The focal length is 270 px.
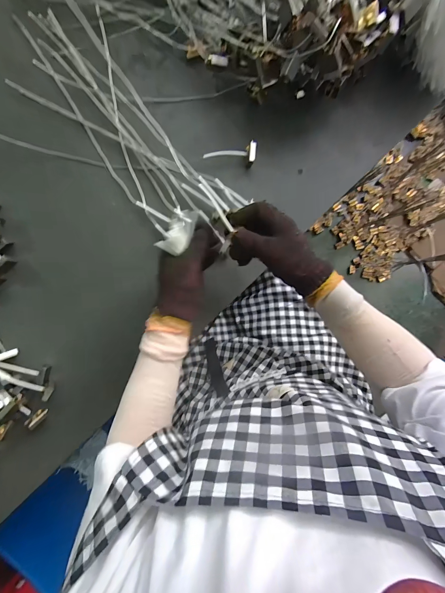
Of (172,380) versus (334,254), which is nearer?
(172,380)

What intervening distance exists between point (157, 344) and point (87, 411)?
0.361 meters

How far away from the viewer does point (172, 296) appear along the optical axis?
1.212 feet

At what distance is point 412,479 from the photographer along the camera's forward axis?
19.0 cm

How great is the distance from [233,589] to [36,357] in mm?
532

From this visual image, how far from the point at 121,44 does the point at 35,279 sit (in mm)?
489

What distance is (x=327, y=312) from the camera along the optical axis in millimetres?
372

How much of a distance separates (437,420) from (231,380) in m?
0.264

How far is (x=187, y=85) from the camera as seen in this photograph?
52.3 centimetres

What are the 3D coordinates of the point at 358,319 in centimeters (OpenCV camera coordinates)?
(18.0, 3.1, 35.6)

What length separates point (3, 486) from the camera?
0.552 m

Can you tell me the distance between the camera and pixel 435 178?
4.113 ft

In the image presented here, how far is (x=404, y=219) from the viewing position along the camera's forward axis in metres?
1.229

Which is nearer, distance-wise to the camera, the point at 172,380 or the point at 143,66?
the point at 172,380

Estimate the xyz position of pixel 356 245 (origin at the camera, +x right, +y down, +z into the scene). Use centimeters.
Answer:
(63.0, -24.0, 126.3)

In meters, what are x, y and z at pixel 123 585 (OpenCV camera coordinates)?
(-0.065, 0.191, 0.177)

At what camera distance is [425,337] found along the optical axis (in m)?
1.356

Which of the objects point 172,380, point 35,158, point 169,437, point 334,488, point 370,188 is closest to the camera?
point 334,488

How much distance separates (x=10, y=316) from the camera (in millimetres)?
521

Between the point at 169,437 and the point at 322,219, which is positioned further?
the point at 322,219

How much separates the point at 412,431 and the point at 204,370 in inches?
13.17

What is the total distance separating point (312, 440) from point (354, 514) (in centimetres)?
5.8

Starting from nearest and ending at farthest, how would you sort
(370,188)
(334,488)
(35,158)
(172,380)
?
1. (334,488)
2. (172,380)
3. (35,158)
4. (370,188)
